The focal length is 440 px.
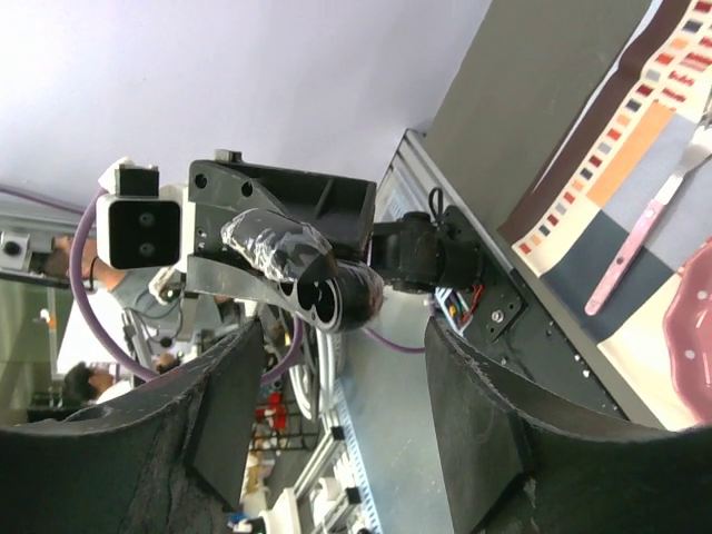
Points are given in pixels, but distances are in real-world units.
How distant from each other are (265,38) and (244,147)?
0.168m

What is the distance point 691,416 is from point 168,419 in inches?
15.29

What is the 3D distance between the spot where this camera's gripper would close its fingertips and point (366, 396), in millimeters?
673

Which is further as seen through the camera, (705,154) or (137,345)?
(137,345)

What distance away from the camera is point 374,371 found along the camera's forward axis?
30.50 inches

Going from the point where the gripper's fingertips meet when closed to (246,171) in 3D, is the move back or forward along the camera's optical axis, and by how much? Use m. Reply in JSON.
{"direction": "forward", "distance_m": 0.083}

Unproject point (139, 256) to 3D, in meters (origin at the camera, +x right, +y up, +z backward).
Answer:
(-0.127, 0.008, -0.254)

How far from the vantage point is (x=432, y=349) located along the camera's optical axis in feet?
0.448

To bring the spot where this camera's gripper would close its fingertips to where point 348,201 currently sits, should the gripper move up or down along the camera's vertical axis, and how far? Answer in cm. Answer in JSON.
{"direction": "up", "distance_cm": 5.5}

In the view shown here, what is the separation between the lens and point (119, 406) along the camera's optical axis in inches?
3.02

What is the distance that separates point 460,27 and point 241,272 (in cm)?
60.5

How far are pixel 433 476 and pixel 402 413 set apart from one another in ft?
0.359

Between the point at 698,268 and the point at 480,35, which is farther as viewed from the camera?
the point at 480,35

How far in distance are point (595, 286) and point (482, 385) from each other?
0.376 m

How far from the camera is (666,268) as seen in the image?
0.355m

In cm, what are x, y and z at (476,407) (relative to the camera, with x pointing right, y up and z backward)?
(2.5, -2.9, -9.0)

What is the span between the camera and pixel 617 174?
1.320 feet

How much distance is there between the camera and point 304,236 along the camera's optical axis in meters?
0.145

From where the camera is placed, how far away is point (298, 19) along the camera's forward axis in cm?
59.7

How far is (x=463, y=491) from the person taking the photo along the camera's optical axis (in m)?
0.100

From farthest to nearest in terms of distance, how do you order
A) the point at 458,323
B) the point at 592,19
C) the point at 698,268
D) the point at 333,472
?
the point at 333,472
the point at 458,323
the point at 592,19
the point at 698,268

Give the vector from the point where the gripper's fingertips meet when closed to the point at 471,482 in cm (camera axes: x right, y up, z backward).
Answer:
(2.9, -2.6, 5.5)

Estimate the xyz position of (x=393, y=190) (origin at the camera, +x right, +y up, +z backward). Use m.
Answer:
(0.067, 0.143, -0.782)

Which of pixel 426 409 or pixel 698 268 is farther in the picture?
pixel 426 409

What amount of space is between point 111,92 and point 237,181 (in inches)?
19.91

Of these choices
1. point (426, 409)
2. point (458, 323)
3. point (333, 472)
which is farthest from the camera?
point (333, 472)

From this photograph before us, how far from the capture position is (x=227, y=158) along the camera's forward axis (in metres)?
0.245
